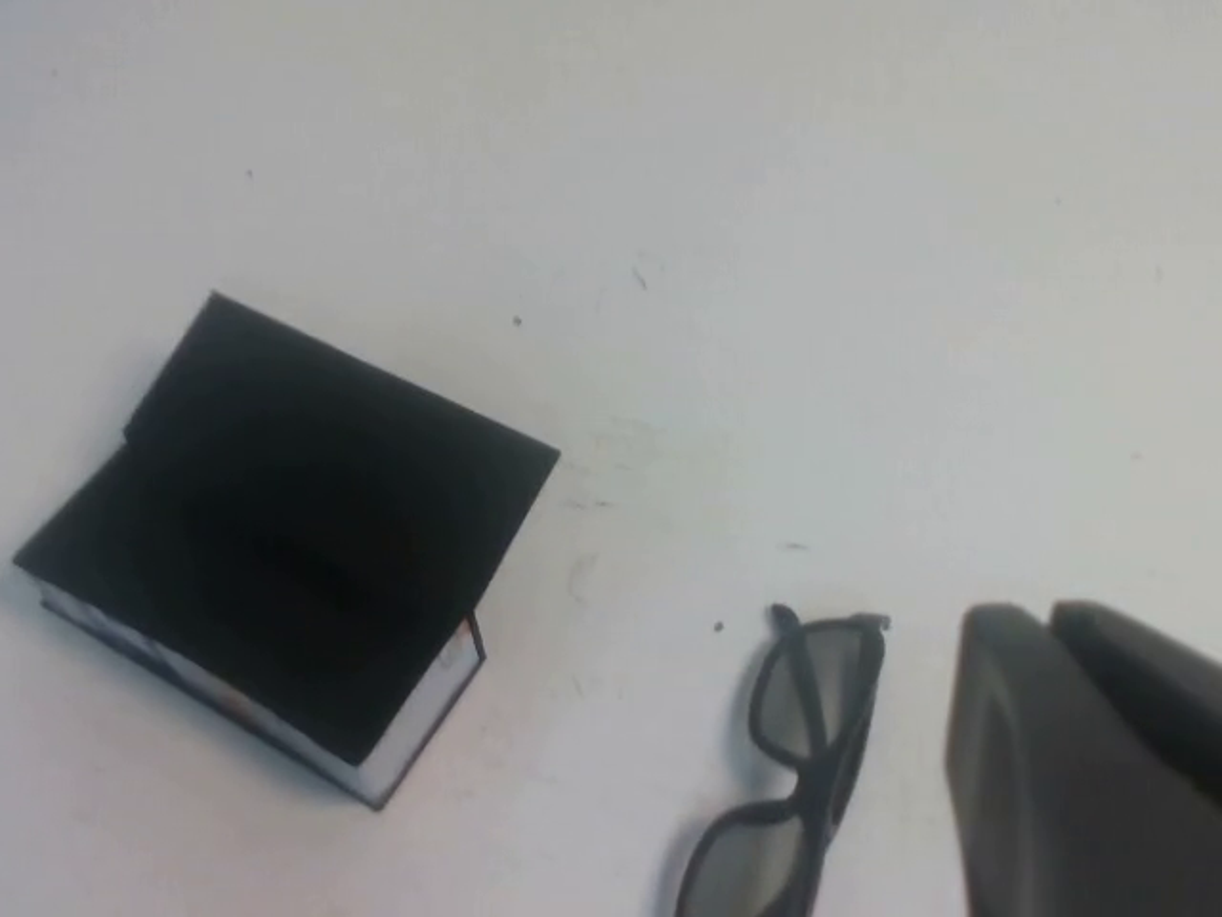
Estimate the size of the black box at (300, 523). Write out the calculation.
Actual span ≈ 13.7 cm
Edges: (195, 696), (391, 376)
Span in the image = √((391 − 195)² + (696 − 376)²) = 375 px
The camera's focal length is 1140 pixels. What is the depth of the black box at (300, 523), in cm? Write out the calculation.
Distance from the camera = focal length × actual span ÷ span in the image = 1140 × 13.7 ÷ 375 = 41.6 cm
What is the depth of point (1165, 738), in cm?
8.9
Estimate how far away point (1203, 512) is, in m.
0.46
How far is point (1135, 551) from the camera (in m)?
0.45
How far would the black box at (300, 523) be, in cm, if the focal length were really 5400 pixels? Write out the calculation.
Distance from the camera = focal length × actual span ÷ span in the image = 5400 × 13.7 ÷ 375 = 197.3 cm
